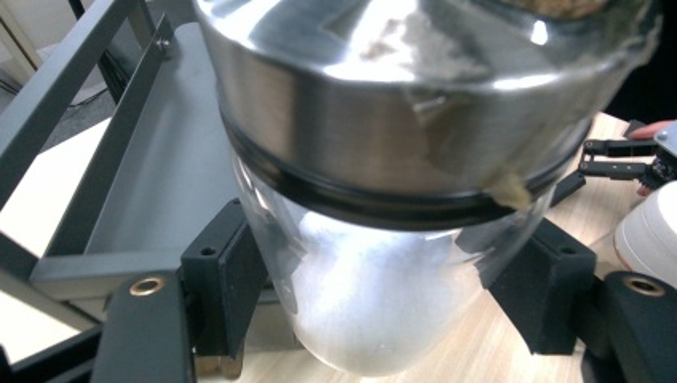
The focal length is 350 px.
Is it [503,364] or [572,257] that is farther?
[503,364]

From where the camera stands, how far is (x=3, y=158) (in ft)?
0.480

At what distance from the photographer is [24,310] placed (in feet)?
0.814

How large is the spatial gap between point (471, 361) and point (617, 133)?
0.384 meters

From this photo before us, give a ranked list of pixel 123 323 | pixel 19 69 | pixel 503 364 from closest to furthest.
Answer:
pixel 123 323 → pixel 503 364 → pixel 19 69

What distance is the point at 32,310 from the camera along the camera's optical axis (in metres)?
0.249

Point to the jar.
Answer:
(384, 240)

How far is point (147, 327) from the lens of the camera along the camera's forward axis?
2.14 inches

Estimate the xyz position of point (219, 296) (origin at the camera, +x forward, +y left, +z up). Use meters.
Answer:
(0.070, 0.024, -0.021)

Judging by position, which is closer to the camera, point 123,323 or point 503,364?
point 123,323

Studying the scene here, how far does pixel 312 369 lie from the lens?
232mm

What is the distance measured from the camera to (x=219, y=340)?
0.073 meters

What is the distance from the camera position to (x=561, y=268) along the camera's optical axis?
0.069 metres

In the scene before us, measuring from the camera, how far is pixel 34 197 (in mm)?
324

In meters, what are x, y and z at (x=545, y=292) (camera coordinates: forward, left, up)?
(0.071, -0.043, -0.021)

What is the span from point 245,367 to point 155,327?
204 mm

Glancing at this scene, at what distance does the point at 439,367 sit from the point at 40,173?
1.333 feet

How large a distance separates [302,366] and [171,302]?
19.9 cm
